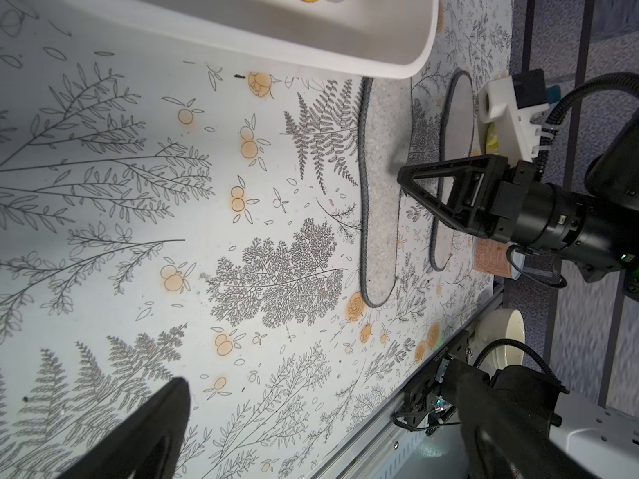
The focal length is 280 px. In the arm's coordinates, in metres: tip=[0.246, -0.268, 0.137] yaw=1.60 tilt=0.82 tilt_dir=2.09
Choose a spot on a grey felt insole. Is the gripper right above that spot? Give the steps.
Grey felt insole: at (385, 112)
Where the gripper would land: (197, 298)
Offset right in the image ≈ 0.193 m
Offset up in the image ≈ 0.142 m
Image right, in the arm's axes = (cos(yaw), sin(yaw)) = (cos(1.60), sin(1.60)) = (-0.029, 1.000)
Image up, in the arm's axes = (-sin(yaw), cos(yaw)) = (-1.000, -0.029)
Move = offset right × image right + offset up × image up = 0.193 × (-0.029, 1.000) + 0.142 × (-1.000, -0.029) = (-0.148, 0.189) m
New position = tip + move = (0.246, -0.268) + (-0.148, 0.189) = (0.098, -0.079) m
Length of the move = √((-0.148)² + 0.189²) = 0.240 m
Lined up (within 0.02 m)? 0.240 ≥ 0.02, so no
